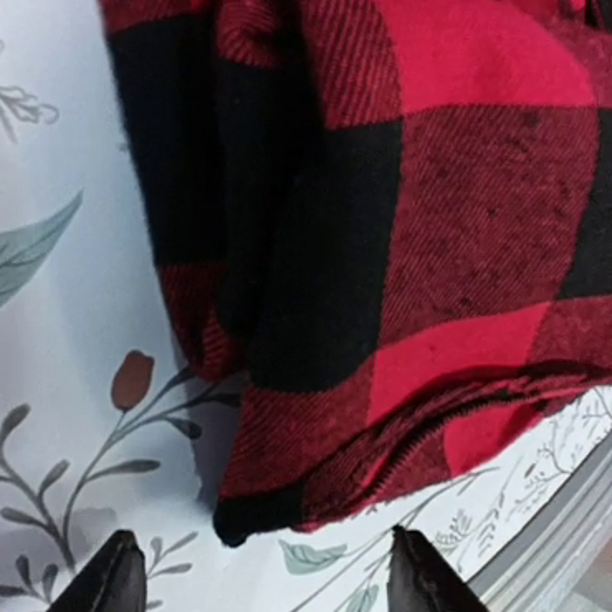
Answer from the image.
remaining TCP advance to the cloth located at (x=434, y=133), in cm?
roughly 1.1 centimeters

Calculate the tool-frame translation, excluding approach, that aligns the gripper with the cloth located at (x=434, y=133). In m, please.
right: 0.022 meters, up: 0.073 meters

